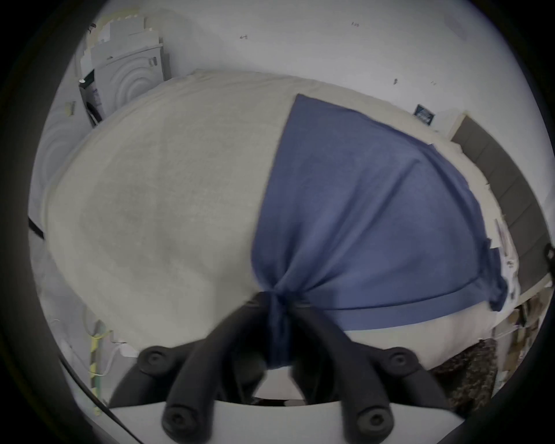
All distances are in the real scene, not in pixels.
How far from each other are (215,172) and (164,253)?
0.11 m

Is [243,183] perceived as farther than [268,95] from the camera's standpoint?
No

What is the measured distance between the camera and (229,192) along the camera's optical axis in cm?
16.1

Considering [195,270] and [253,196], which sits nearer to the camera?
[195,270]

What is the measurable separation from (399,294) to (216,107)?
434mm

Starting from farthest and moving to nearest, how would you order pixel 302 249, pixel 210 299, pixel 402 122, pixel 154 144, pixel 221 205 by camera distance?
pixel 402 122, pixel 154 144, pixel 221 205, pixel 302 249, pixel 210 299

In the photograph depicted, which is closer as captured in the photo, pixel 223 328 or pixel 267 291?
pixel 223 328

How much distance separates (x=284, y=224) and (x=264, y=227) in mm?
18

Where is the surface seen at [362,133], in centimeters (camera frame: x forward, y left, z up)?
(25.8, -16.3, 17.2)

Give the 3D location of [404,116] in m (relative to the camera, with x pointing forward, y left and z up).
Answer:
(0.552, -0.646, 0.543)

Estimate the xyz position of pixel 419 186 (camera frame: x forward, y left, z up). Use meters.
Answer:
(0.197, -0.231, 0.059)

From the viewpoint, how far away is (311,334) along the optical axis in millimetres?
62

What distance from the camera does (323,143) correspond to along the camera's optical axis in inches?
8.66

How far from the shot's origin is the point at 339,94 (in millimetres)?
483

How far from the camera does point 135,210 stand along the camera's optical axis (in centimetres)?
13.8

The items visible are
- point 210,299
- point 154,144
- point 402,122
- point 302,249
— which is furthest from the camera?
point 402,122

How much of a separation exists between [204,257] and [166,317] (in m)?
0.06

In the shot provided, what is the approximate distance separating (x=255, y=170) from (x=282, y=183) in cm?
3.8

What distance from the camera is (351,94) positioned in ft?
1.77

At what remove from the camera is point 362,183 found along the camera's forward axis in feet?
0.59

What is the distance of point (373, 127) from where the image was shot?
0.28 m

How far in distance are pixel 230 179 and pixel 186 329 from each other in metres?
0.15

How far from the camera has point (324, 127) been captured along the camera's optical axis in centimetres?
25.2
